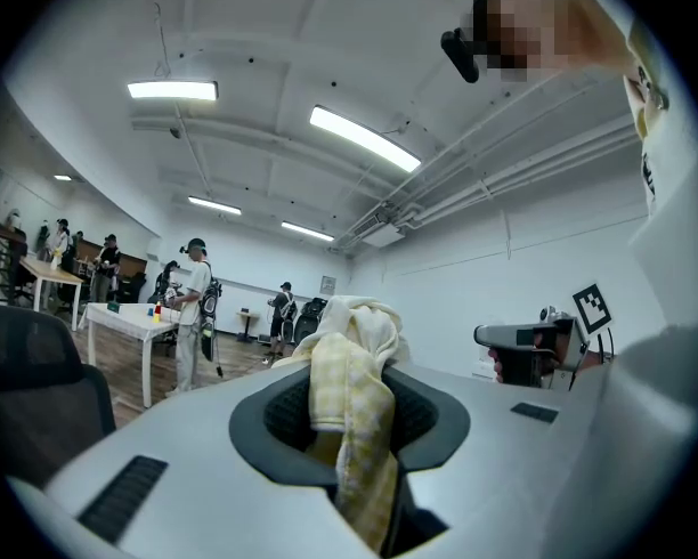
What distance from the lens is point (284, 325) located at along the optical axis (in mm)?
3676

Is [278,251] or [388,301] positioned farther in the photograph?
[278,251]

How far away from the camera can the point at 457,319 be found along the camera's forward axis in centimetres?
241.7

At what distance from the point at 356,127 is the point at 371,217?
8.577 feet

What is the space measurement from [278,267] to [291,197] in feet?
7.77

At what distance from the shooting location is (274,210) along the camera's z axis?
4.43 meters

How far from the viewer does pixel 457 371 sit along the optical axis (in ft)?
7.11

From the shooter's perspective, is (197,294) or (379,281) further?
(379,281)

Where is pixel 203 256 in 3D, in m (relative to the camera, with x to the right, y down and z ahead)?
(-1.723, -0.264, 1.655)

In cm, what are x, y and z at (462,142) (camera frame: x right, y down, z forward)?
(177.3, -210.1, 192.3)

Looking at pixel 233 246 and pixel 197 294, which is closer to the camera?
pixel 197 294

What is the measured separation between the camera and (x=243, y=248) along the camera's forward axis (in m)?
4.86

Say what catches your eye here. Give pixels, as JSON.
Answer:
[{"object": "cloth", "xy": [350, 378]}]

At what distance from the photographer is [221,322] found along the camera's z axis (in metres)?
4.47

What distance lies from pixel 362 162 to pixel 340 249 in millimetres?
3617

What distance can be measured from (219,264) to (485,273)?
21.036 feet

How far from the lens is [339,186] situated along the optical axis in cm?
345.2

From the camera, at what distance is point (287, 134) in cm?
225.2
